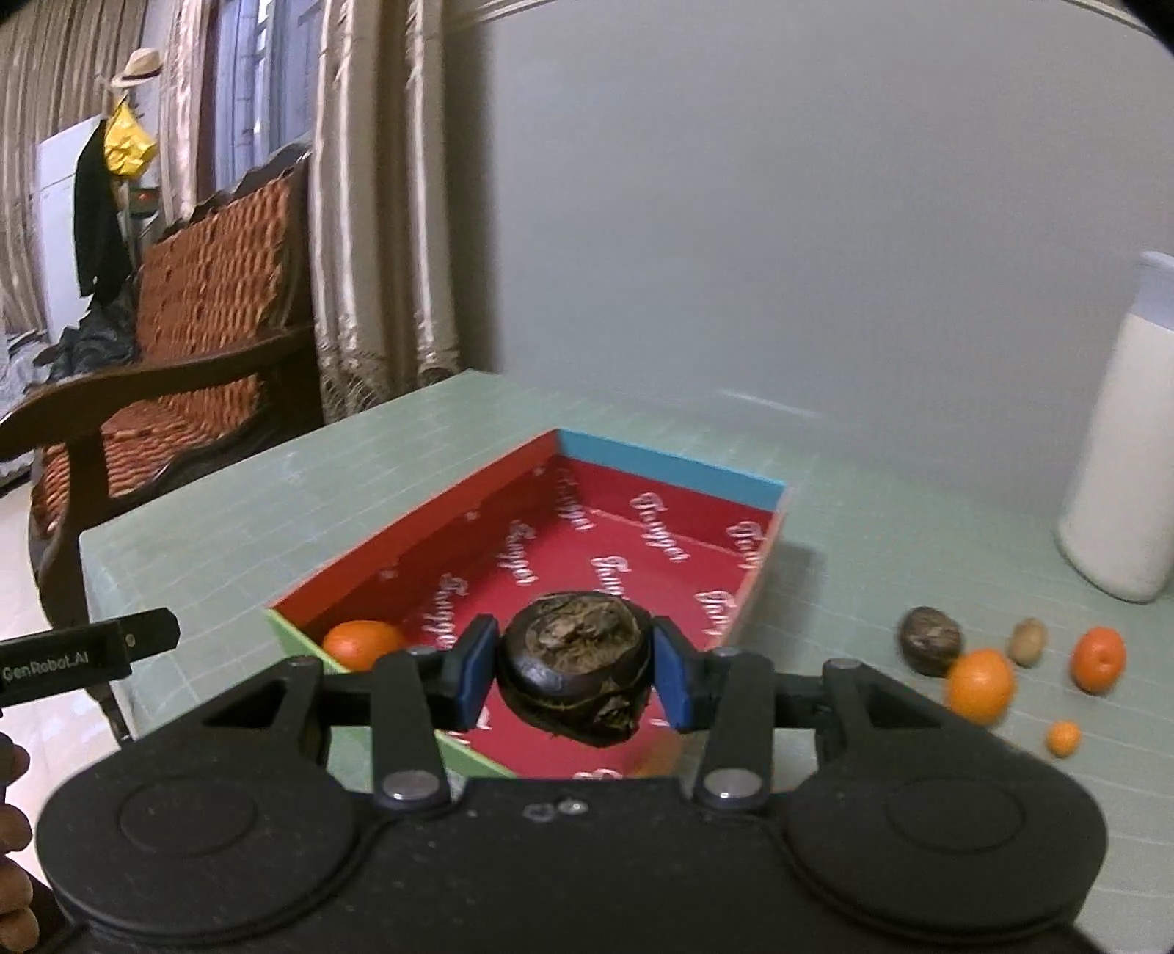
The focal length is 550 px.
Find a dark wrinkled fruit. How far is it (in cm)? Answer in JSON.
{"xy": [577, 654], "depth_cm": 11.4}
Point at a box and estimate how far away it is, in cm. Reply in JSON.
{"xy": [670, 534], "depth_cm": 35.1}
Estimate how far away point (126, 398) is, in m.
0.52
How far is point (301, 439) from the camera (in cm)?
49.3
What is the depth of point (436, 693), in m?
0.09
